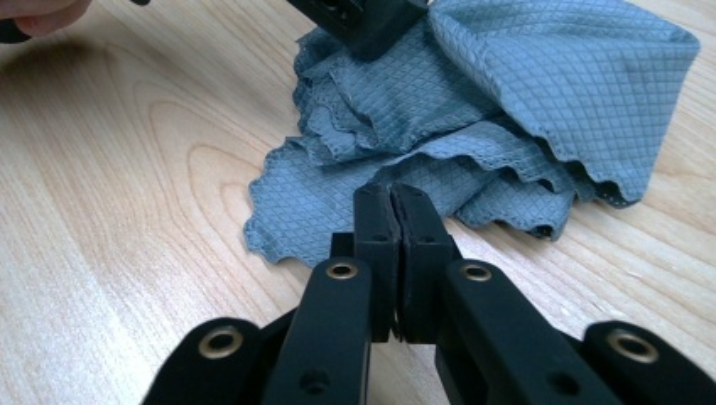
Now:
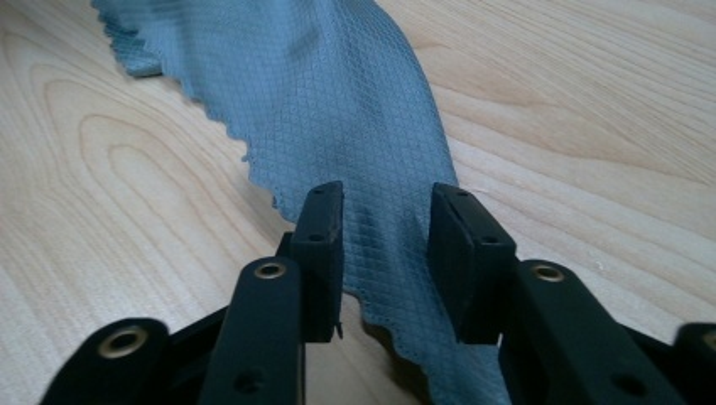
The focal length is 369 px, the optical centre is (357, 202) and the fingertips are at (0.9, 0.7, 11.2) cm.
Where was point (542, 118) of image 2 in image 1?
[694, 192]
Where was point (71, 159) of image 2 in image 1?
[181, 195]
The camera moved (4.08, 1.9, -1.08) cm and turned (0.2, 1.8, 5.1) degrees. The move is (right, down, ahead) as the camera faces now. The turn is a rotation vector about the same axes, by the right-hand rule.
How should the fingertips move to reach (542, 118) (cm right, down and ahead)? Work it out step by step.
Match in image 1: (694, 192)
Lens distortion: small
Corrected for the turn = (694, 192) rotated by (-0.2, -1.8, -5.1) degrees = (671, 165)
Shift in x = 671 − 542 = 129 px
Pixels from centre = 671 − 357 = 314 px
Depth = (focal length × move right − pixels from centre × move ahead) / shift = (369 × 4.08 − 314 × (-1.08)) / 129 = (1505.52 − (-339.12)) / 129 = 1844.64 / 129 = 14.3 cm
Right of the camera = (x − centre x) × depth / focal length = (542 − 357) × 14.3 / 369 = 7.2 cm
Down from the camera = (y − centre y) × depth / focal length = (118 − 202) × 14.3 / 369 = -3.3 cm
Offset = (right, down, depth) − fingertips = (7.2, -3.3, 14.3) − (0.9, 0.7, 11.2) = (6.3, -4.0, 3.1) cm
Between the fingers? no
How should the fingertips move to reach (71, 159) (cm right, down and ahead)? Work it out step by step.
Match in image 1: (181, 195)
Lens distortion: small
Corrected for the turn = (181, 195) rotated by (-0.2, -1.8, -5.1) degrees = (167, 213)
Shift in x = 167 − 71 = 96 px
Pixels from centre = 167 − 357 = -190 px
Depth = (focal length × move right − pixels from centre × move ahead) / shift = (369 × 4.08 − (-190) × (-1.08)) / 96 = (1505.52 − 205.2) / 96 = 1300.32 / 96 = 13.5 cm
Right of the camera = (x − centre x) × depth / focal length = (71 − 357) × 13.5 / 369 = -10.5 cm
Down from the camera = (y − centre y) × depth / focal length = (159 − 202) × 13.5 / 369 = -1.6 cm
Offset = (right, down, depth) − fingertips = (-10.5, -1.6, 13.5) − (0.9, 0.7, 11.2) = (-11.4, -2.3, 2.3) cm
Between the fingers? no
